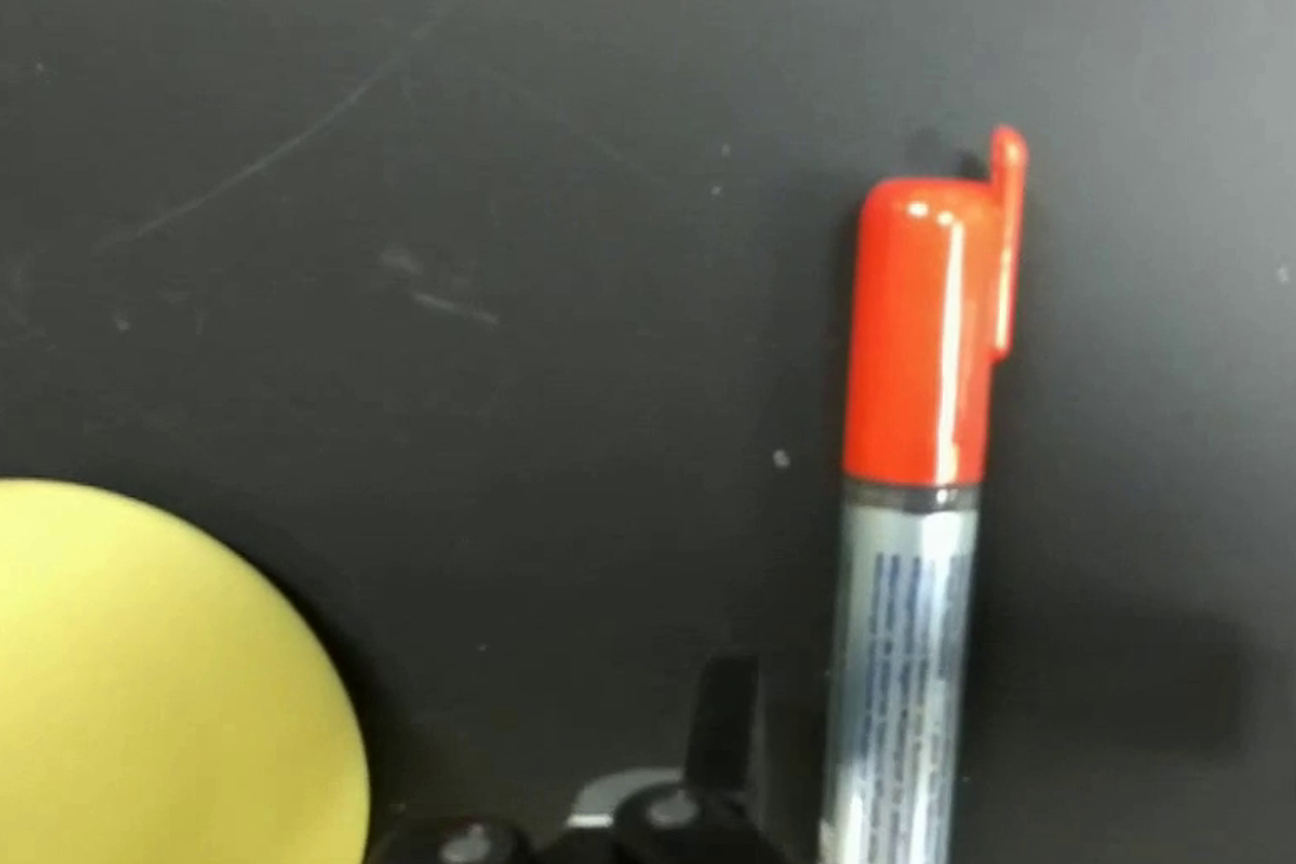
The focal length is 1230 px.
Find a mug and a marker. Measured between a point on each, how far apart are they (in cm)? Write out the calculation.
Mug: pixel (56, 754), depth ≈ 11.8 cm
Marker: pixel (941, 221), depth ≈ 14.5 cm
Difference in the image plane ≈ 10.6 cm
Depth difference = 14.5 - 11.8 = 2.7 cm
Total distance = √(difference in the image plane² + depth difference²) = √(10.6² + 2.7²) = 10.9 cm
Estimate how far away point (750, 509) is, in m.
0.170
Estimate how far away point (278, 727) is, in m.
0.155
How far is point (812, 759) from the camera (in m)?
0.181
